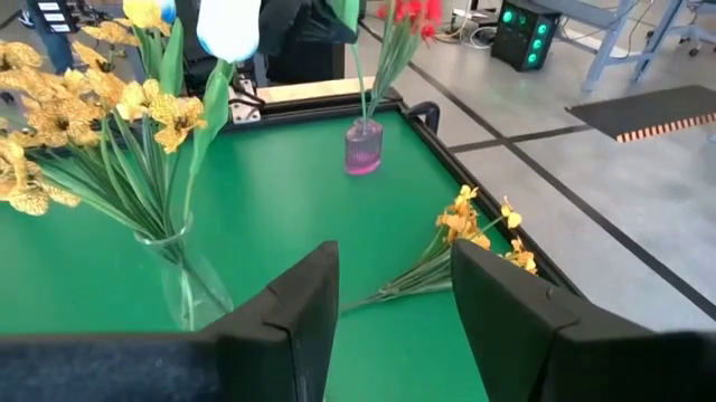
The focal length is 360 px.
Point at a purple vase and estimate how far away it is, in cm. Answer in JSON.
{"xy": [364, 135], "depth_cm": 55.4}
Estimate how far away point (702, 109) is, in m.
2.633
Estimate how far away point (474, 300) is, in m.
0.088
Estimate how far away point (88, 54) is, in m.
0.219
